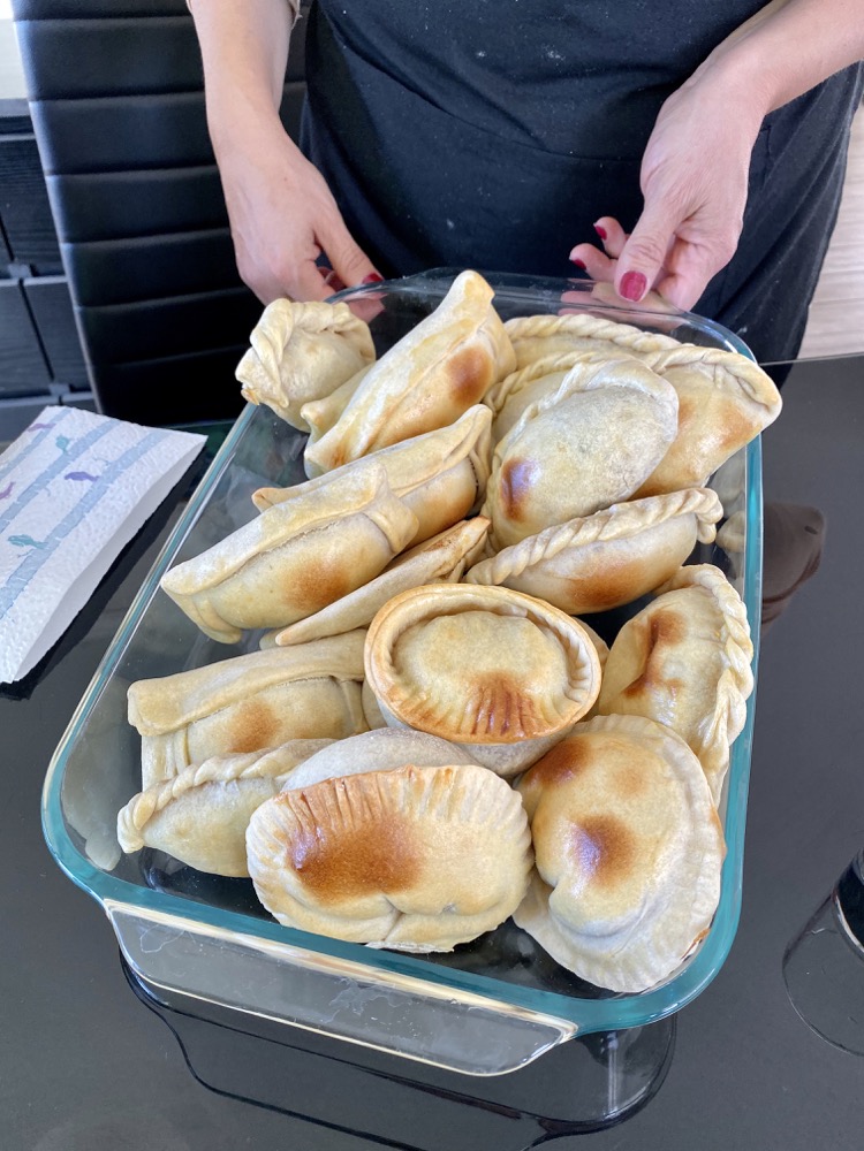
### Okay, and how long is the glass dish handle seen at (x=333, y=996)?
0.174 m

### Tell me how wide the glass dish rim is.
0.247 m

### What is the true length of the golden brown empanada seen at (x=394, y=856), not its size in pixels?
0.095 m

